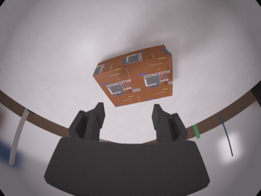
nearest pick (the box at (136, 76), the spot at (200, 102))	box at (136, 76)
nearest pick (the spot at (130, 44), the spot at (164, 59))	spot at (164, 59)
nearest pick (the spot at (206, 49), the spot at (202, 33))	spot at (202, 33)
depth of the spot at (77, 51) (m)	0.15
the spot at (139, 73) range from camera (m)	0.15
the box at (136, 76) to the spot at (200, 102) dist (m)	0.27
